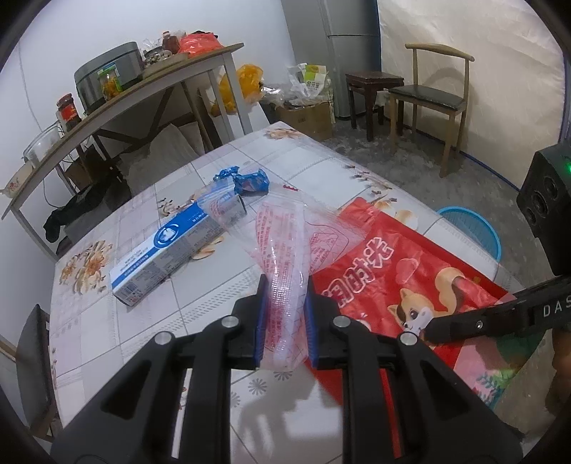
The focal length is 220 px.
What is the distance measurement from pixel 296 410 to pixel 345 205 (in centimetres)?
22.3

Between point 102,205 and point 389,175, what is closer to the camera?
point 102,205

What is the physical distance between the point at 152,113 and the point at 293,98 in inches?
40.25

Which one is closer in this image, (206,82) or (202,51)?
(202,51)

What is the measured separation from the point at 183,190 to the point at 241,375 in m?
0.341

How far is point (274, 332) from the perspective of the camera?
0.351ft

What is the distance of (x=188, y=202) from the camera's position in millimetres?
344

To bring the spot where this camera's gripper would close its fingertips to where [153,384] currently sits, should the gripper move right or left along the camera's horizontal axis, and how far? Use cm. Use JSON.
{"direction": "left", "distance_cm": 3.9}

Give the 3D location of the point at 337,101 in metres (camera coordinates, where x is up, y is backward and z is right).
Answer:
(1.053, -1.577, 0.414)

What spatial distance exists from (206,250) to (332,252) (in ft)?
0.571

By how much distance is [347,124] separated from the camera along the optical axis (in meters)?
1.625

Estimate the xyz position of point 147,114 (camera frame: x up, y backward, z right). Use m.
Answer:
(0.820, -1.194, -1.006)

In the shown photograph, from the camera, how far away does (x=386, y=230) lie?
0.178 metres

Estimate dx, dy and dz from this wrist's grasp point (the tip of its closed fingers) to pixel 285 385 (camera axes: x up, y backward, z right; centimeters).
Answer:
(-8.6, -0.8, -0.1)

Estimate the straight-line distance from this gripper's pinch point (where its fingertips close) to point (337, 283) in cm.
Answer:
5.5

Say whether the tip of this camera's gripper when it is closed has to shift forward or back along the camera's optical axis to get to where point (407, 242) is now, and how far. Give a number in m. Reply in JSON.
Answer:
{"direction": "forward", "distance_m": 0.032}

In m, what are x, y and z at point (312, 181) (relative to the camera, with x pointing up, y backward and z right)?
(0.067, -0.309, 0.035)

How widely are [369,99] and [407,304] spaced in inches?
54.60

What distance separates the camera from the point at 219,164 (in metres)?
0.421

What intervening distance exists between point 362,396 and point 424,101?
121.4 cm

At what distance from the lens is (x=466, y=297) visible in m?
0.113

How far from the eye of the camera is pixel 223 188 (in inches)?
11.20

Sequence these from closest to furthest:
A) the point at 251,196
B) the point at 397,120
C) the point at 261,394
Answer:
the point at 261,394 → the point at 251,196 → the point at 397,120

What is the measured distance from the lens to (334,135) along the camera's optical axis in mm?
1513

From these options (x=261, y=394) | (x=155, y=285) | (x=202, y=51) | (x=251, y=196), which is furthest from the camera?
(x=202, y=51)

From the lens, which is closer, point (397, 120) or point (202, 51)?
point (202, 51)

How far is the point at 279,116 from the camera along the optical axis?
1444 millimetres
